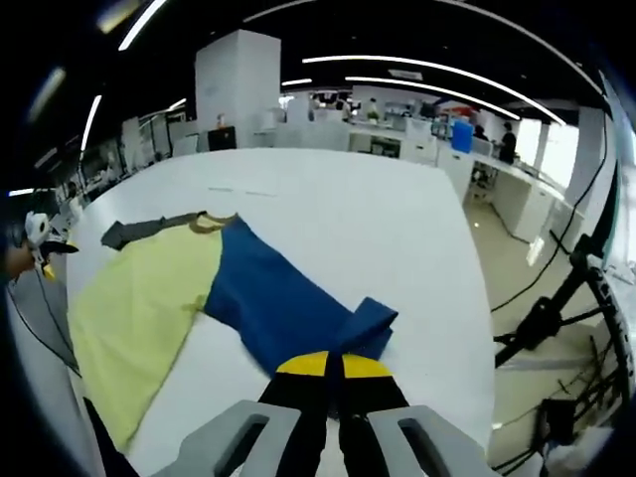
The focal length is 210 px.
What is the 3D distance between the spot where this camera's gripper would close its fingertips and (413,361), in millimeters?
97

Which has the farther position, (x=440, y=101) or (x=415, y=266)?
(x=440, y=101)

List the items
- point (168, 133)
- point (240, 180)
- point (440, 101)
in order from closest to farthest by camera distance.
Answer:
point (240, 180) → point (168, 133) → point (440, 101)

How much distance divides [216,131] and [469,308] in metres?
3.188

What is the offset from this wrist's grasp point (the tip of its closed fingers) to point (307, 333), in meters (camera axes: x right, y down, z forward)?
(-0.030, 0.024, 0.070)

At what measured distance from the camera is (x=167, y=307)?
0.672ft

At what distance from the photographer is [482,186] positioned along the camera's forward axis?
2.698 meters

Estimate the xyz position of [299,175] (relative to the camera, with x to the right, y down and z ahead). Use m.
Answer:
(-0.082, -0.234, 0.600)

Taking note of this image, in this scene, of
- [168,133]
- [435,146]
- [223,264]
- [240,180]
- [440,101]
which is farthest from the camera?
[440,101]

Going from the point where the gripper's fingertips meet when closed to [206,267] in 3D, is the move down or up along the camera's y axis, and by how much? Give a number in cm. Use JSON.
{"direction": "up", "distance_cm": 3.5}

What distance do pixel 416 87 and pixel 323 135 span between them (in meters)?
5.099

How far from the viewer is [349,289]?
25.3 cm

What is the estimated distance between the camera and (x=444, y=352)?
0.570 ft

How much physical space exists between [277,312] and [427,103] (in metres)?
5.989

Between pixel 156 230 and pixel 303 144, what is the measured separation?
921 millimetres

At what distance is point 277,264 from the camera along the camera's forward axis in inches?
11.01

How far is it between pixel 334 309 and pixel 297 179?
45.3 centimetres

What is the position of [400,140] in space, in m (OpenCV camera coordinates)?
(0.759, -1.153, 1.843)

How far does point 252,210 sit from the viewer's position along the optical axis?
1.416ft

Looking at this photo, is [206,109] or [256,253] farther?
[206,109]

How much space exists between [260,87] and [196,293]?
12.004 ft

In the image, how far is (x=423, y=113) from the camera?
4102mm

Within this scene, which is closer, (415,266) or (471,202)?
(415,266)

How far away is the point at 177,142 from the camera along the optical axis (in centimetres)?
144.9

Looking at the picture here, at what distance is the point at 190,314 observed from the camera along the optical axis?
0.203 meters

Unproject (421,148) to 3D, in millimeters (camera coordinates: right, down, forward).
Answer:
(941, -1036, 1751)

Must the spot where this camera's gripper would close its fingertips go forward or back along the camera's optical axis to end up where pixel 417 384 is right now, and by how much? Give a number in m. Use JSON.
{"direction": "forward", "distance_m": 0.024}
